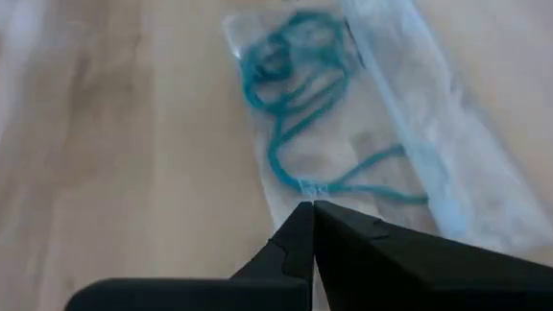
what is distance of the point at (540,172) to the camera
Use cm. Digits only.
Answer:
14.4
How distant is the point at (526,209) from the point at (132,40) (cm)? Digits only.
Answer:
23.7
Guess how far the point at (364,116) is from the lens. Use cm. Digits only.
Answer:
16.7
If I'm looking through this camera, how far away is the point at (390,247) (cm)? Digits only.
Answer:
6.0
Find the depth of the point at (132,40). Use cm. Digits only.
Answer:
20.2
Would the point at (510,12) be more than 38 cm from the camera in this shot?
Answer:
No
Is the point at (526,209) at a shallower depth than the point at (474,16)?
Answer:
Yes
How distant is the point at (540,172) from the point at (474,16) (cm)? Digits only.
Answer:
11.7
